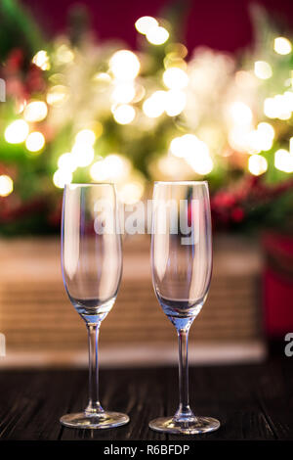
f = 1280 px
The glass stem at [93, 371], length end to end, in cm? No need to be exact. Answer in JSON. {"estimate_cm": 8}
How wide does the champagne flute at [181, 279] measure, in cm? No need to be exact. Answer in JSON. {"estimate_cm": 5}
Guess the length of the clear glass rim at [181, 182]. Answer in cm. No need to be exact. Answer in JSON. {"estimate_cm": 5}
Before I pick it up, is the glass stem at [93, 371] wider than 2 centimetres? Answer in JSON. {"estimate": false}
